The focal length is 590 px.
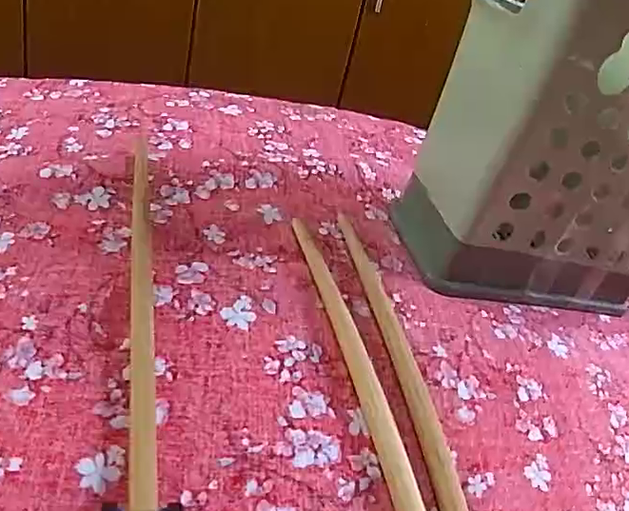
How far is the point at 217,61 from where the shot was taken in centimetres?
131.9

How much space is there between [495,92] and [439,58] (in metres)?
1.340

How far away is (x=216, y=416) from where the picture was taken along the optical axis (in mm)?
144

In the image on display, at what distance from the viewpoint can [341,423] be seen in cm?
15.5

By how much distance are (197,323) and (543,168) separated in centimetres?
13.2

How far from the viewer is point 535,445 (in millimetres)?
173

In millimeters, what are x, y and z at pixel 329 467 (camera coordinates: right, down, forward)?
(5, 53, 142)

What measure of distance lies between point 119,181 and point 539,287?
0.573ft

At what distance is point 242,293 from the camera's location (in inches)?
7.26

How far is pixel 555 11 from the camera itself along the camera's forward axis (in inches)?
6.24

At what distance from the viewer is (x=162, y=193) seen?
8.40 inches

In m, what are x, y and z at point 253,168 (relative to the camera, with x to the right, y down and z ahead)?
(-0.024, -0.036, 0.242)

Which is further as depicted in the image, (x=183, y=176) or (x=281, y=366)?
(x=183, y=176)

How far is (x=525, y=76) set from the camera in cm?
17.5

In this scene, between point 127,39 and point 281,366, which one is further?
point 127,39

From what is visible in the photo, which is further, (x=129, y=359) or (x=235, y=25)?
(x=235, y=25)

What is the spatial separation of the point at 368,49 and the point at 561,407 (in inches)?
51.53

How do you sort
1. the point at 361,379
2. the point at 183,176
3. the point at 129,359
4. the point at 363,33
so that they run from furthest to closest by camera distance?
the point at 363,33 > the point at 183,176 > the point at 361,379 > the point at 129,359

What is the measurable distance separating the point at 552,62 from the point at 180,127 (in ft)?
0.540

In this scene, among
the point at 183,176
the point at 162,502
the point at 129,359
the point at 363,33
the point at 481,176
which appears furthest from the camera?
the point at 363,33

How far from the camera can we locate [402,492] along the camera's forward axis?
0.141 m

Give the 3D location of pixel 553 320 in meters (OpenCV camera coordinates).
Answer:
(0.104, 0.022, 0.236)

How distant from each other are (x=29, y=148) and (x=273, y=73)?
4.003 ft
